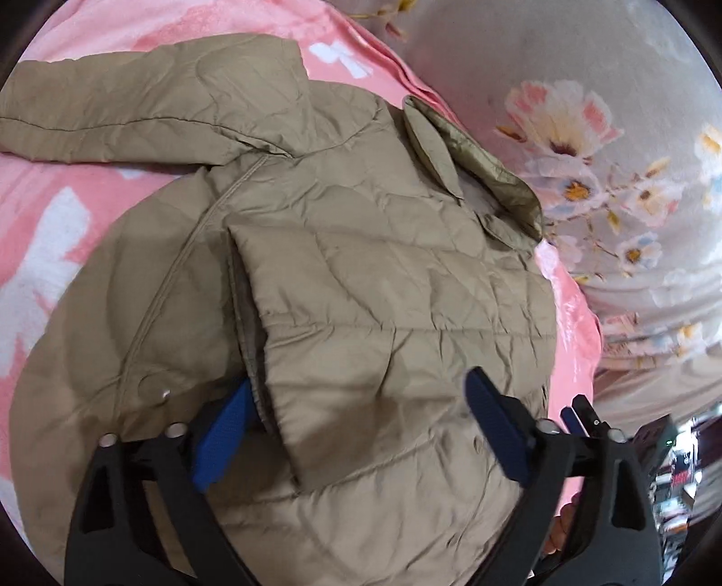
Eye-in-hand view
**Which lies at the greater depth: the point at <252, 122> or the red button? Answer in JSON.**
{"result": null}

**Say whether the point at <227, 83> sits closer to the lens than the point at <357, 134> does. Answer in JSON.**
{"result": true}

